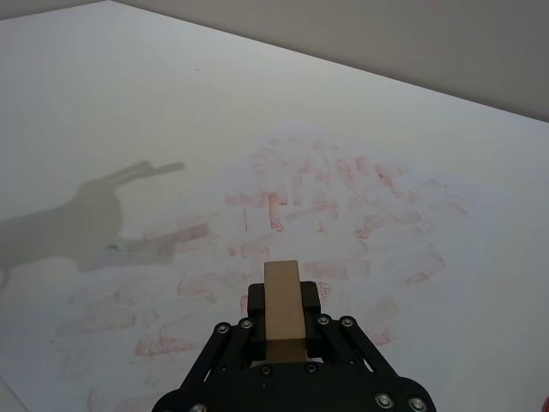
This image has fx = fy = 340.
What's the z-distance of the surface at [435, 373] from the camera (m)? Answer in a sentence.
The depth of the surface at [435, 373] is 0.170m.

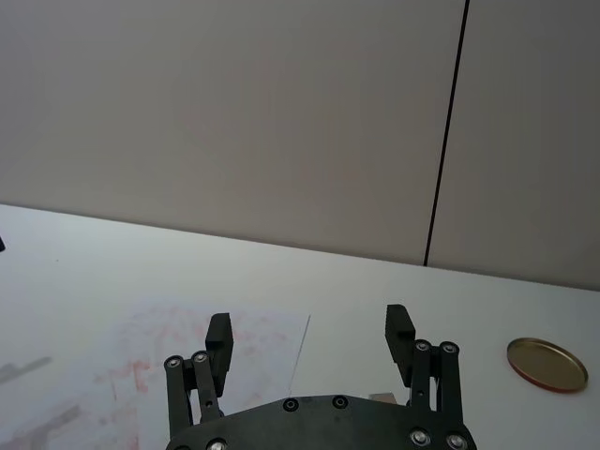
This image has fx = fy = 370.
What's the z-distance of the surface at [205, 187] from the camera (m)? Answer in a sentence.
The depth of the surface at [205, 187] is 0.575m.

